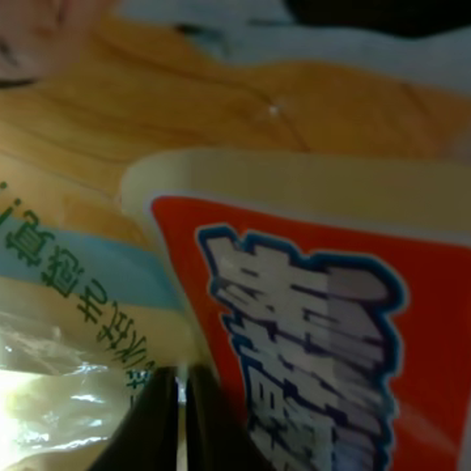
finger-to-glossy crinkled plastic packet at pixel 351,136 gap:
67 mm
